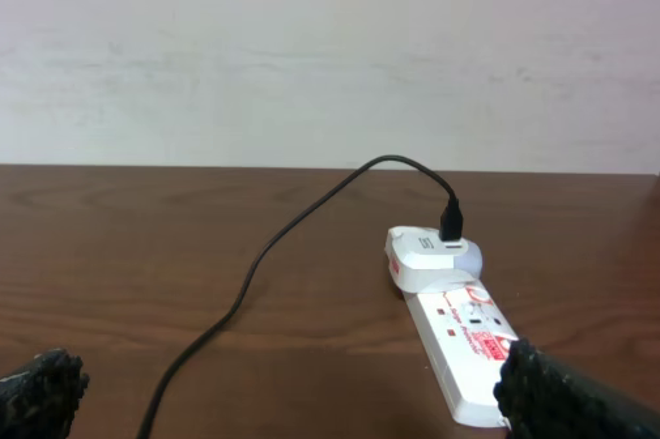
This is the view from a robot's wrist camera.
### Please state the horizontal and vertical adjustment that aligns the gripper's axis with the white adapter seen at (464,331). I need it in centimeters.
13.3 centimeters to the right and 12.0 centimeters down

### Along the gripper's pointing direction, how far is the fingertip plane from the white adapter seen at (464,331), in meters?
0.178 meters

